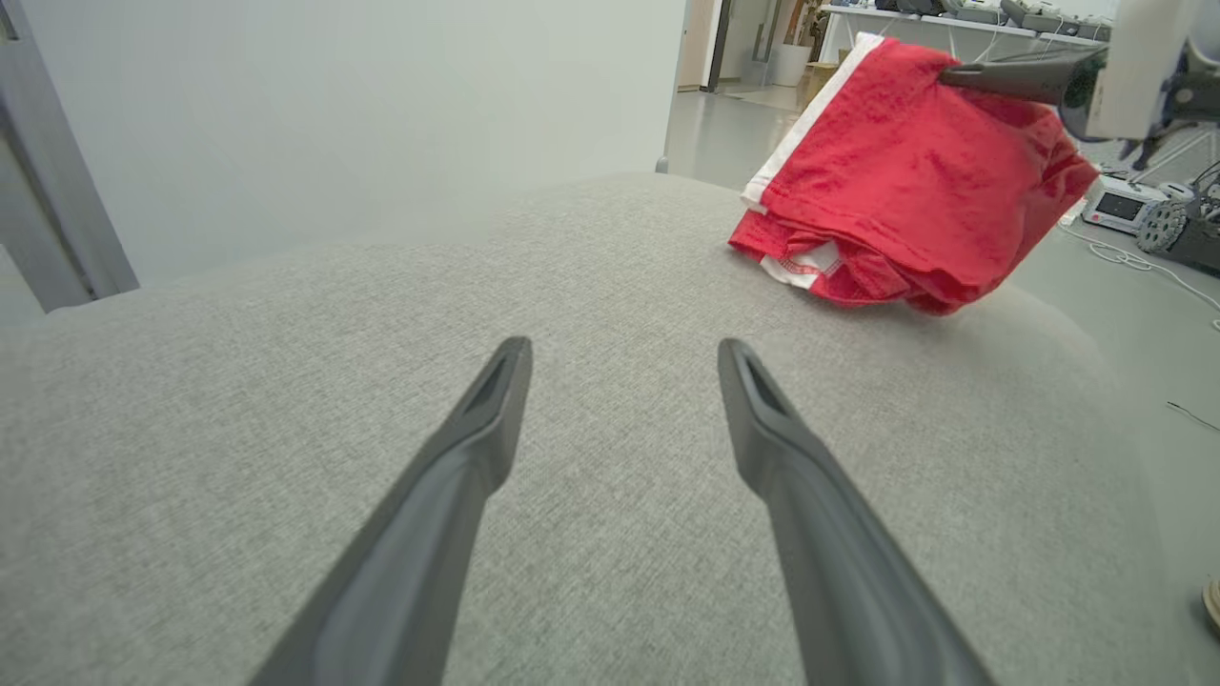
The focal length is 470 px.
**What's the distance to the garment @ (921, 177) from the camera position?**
26.8 cm.

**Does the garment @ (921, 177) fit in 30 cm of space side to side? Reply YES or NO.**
YES.

